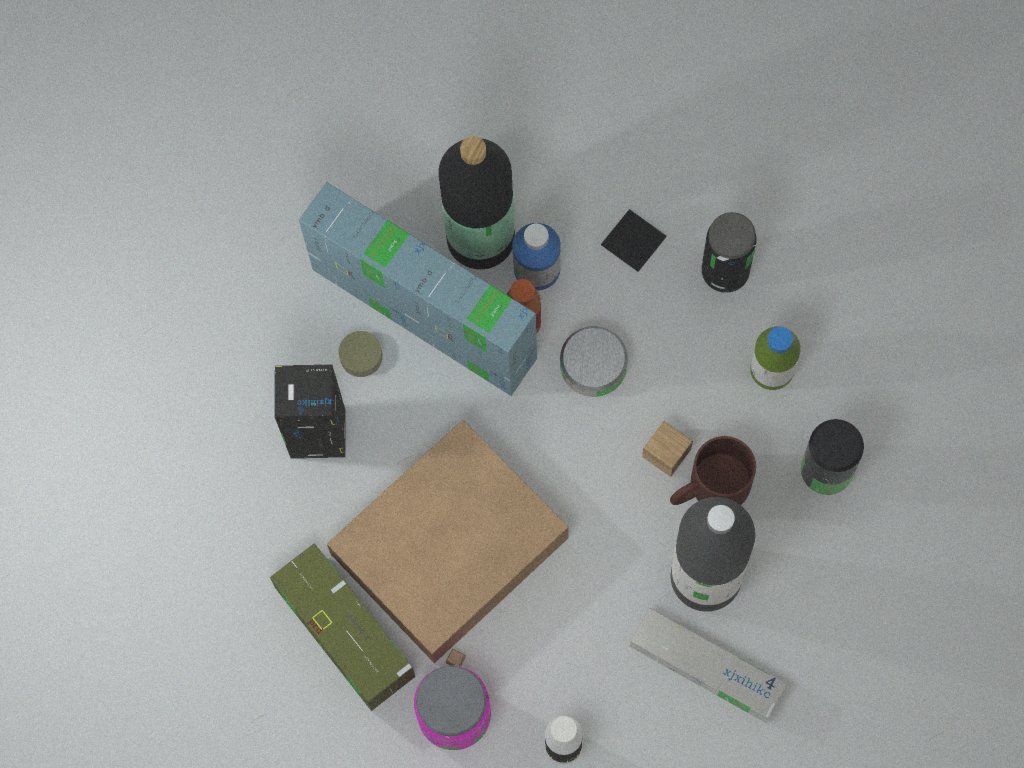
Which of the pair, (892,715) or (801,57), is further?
(801,57)

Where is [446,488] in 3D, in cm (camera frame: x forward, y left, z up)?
(318.6, 8.0, -12.8)

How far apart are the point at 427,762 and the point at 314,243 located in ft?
2.130

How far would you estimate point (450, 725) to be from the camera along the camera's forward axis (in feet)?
10.042

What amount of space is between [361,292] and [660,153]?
1.420ft

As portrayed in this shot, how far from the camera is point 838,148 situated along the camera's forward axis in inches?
132.65

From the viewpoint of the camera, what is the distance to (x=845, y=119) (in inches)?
133.09

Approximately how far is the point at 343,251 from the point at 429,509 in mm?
331

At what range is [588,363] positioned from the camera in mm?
3257

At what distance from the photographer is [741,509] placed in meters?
2.987

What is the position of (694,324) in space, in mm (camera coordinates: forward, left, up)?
(3306, -232, 76)

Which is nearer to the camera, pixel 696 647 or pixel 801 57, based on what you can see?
pixel 696 647

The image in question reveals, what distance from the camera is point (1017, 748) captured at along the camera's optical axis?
10.325 feet

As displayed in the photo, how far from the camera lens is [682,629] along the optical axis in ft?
10.361

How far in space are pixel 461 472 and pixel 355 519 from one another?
0.142m

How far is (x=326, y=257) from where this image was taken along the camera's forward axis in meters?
3.233

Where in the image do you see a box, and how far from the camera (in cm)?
(420, 289), 312.6 cm
